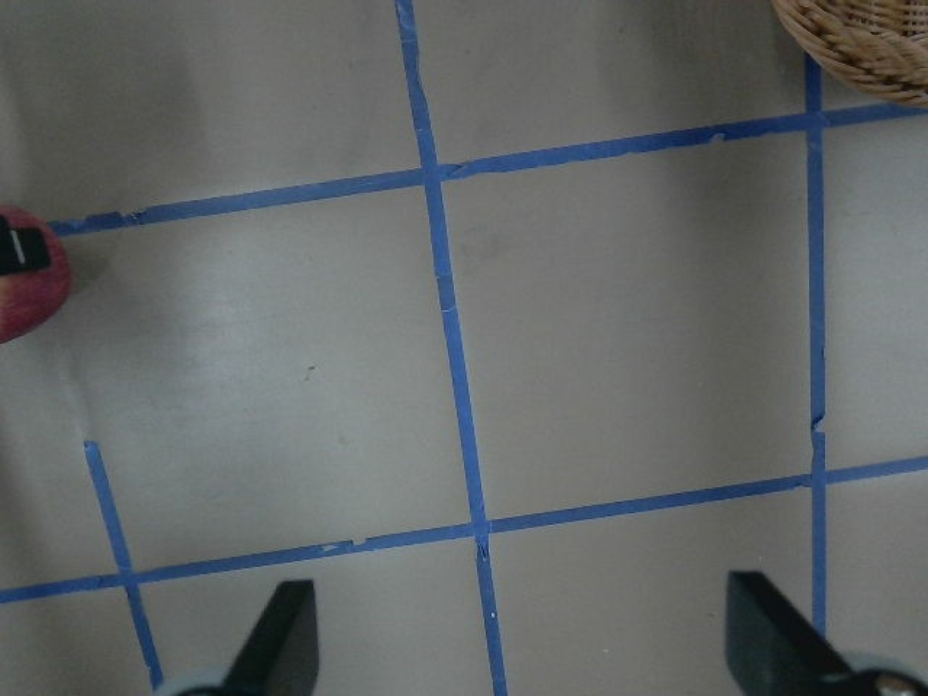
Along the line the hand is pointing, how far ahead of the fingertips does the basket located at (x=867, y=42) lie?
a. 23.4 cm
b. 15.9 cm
a. 23.4 cm
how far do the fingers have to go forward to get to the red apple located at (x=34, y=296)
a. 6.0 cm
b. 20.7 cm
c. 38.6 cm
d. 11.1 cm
b. 20.7 cm
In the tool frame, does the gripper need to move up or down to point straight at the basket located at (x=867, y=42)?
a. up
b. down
a. up
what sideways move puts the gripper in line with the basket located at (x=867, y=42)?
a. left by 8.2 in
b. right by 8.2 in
b. right by 8.2 in
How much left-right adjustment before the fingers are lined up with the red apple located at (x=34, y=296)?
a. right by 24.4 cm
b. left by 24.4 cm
b. left by 24.4 cm
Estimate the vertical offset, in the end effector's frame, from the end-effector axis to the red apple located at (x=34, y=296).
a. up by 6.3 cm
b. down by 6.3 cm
a. up by 6.3 cm
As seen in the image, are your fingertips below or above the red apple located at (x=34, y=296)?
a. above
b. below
b. below
